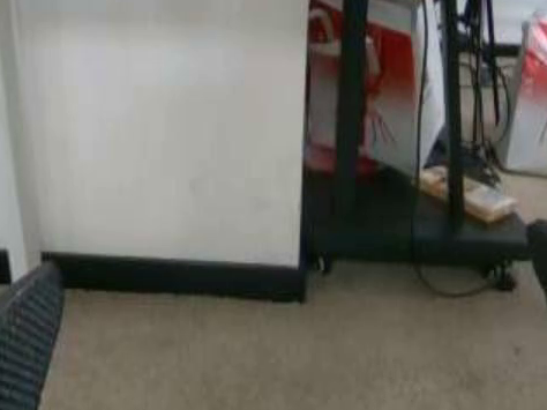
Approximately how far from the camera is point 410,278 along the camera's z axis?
3.414ft

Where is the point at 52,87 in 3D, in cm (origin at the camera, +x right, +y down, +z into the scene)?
(-33.8, -13.5, 85.6)

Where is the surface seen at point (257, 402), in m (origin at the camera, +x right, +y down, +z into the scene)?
(-0.019, 0.200, 0.758)

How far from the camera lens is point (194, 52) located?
2.763 feet

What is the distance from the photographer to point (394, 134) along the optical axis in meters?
1.107

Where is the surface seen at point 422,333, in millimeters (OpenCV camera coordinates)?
(238, 153, 904)

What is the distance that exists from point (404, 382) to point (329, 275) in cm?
25.5

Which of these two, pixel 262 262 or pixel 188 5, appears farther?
pixel 262 262

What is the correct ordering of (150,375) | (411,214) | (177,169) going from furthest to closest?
(411,214), (177,169), (150,375)

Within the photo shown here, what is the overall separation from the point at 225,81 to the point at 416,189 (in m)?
0.477

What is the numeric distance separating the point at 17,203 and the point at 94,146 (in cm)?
13.4

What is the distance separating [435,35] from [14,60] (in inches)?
28.30

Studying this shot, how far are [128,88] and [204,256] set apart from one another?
24.1cm

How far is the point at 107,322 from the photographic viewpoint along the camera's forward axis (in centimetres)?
87.6

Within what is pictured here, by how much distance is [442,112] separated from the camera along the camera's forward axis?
1.070 meters

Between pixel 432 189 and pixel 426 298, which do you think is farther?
pixel 432 189

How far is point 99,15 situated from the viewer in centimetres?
82.6

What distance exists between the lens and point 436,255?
3.280ft

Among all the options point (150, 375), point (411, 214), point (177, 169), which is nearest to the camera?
point (150, 375)

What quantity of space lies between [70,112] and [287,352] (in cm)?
43.4

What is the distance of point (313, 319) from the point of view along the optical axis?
92.0 centimetres

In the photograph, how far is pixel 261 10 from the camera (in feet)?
2.712

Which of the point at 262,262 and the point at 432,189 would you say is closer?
the point at 262,262
